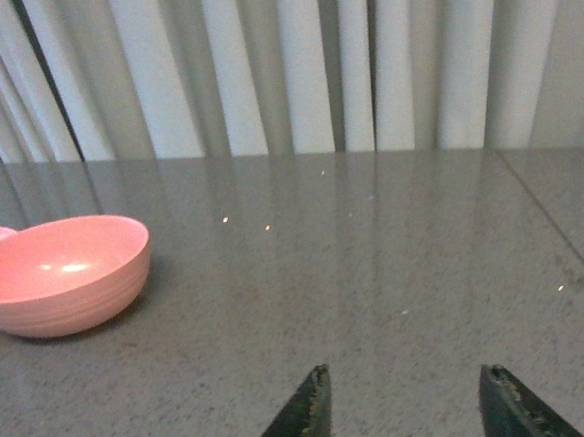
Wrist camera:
[request] Along the gripper's pointing direction, how far is the fingertip plane from the bowl near (61, 276)?
[reply] 27.0 cm
[request] State the lateral offset of the bowl near (61, 276) with respect to the gripper tips.
[reply] left 26.8 cm
